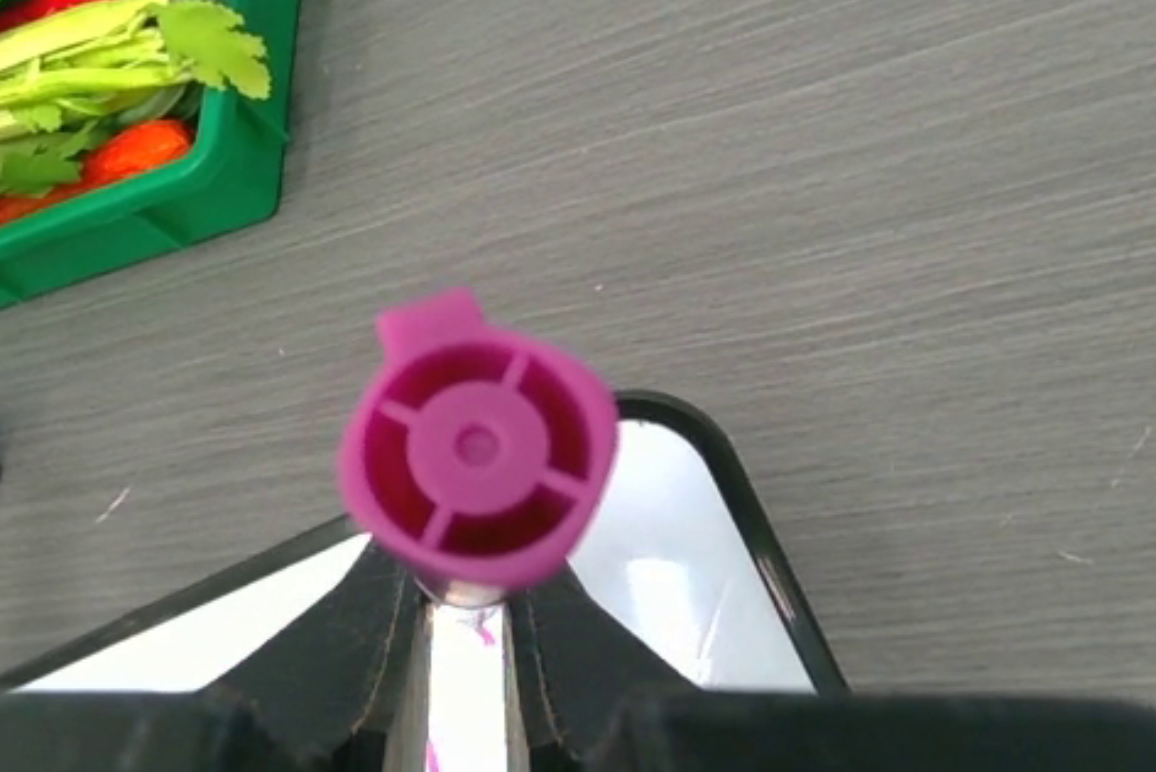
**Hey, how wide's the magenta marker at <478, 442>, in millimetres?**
From the image, the width of the magenta marker at <478, 442> is estimated at 16 mm.

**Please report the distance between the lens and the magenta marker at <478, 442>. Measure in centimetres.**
In camera coordinates, the magenta marker at <478, 442> has a depth of 6 cm.

